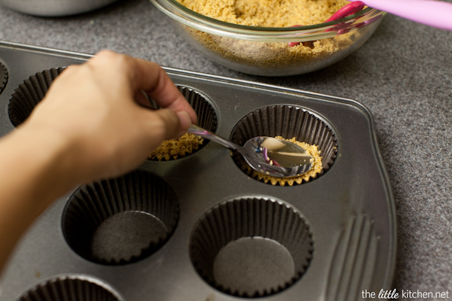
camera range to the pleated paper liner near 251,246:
0.355 m
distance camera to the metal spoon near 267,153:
0.374 m
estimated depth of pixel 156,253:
0.321 m
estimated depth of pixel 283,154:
0.377 m
